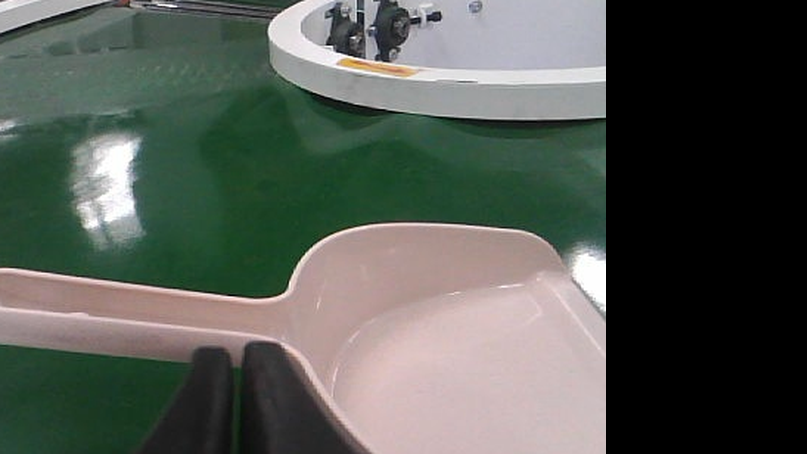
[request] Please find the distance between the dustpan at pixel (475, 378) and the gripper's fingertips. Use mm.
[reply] 248 mm.
